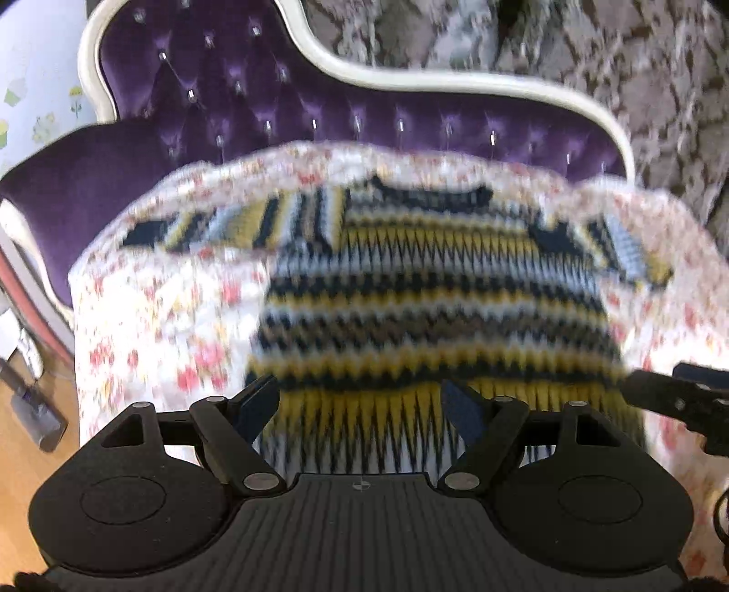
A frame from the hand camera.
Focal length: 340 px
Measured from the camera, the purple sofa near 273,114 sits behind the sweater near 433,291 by two hundred seventy-nine millimetres.
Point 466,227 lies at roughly four hundred seventeen millimetres from the camera.
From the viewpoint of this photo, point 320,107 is six hundred eleven millimetres away.
